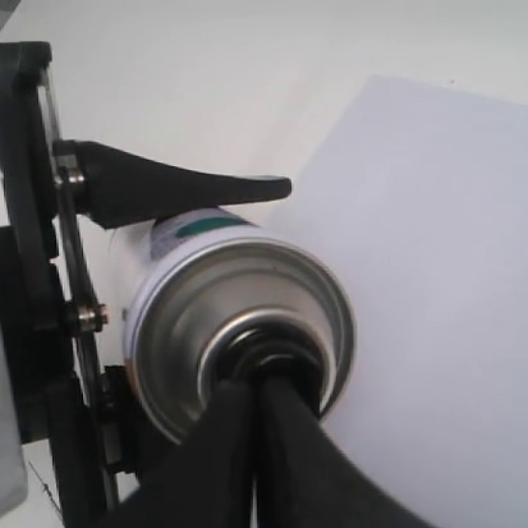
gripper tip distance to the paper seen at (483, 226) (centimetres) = 15
